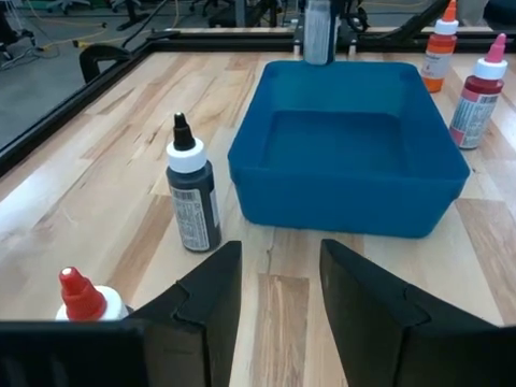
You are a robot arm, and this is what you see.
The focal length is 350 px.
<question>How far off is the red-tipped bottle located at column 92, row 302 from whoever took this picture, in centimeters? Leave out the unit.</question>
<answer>13.8</answer>
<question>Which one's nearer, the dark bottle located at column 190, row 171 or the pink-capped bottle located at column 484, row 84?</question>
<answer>dark bottle</answer>
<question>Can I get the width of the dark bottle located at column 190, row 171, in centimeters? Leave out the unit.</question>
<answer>3.3</answer>
